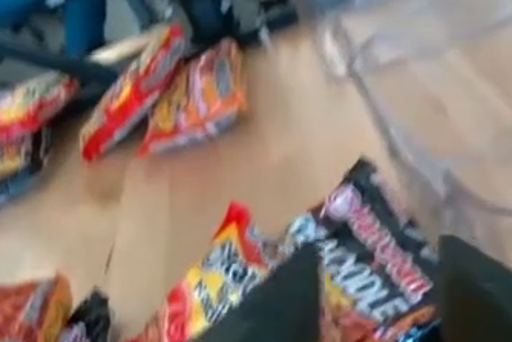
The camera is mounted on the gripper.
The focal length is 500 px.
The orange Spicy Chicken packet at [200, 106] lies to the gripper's left.
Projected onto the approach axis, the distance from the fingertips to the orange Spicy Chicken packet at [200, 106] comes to 36.5 cm.
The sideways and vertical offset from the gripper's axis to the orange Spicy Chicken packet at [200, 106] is 12.5 cm to the left and 4.0 cm down.
